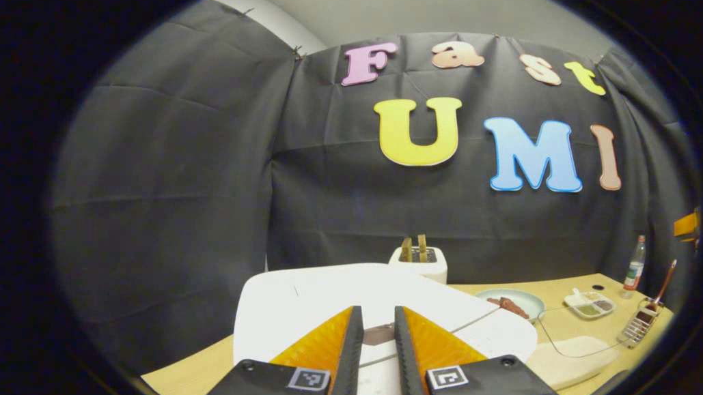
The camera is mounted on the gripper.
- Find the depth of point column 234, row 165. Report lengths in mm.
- 777 mm.
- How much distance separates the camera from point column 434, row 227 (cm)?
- 71.7 cm.
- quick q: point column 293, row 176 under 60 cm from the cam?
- No.
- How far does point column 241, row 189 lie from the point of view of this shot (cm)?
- 80.2 cm.
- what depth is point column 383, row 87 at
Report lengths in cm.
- 86.7 cm.
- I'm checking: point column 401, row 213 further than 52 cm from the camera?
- Yes.
